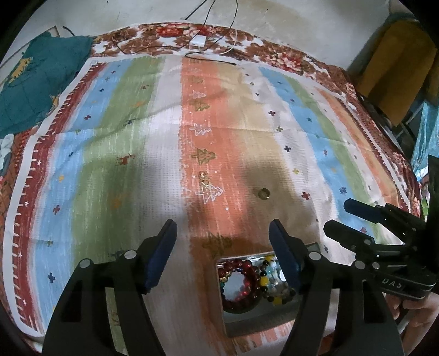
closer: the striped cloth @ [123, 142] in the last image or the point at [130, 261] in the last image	the point at [130, 261] in the last image
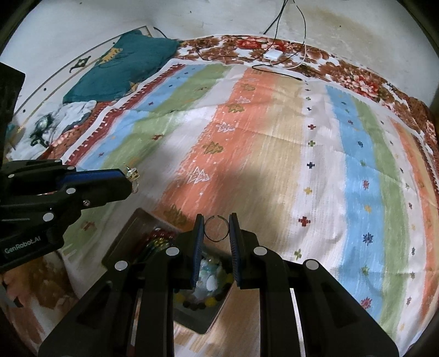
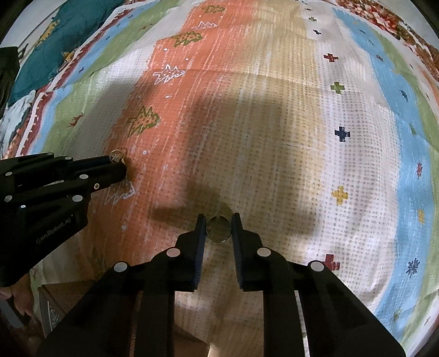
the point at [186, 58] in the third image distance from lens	6.9 inches
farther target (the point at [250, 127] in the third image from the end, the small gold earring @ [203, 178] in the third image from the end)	the point at [250, 127] in the third image from the end
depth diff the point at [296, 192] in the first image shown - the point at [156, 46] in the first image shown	-7.7 inches
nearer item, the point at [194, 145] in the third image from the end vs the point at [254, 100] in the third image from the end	the point at [194, 145] in the third image from the end
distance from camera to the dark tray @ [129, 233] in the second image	7.3 inches
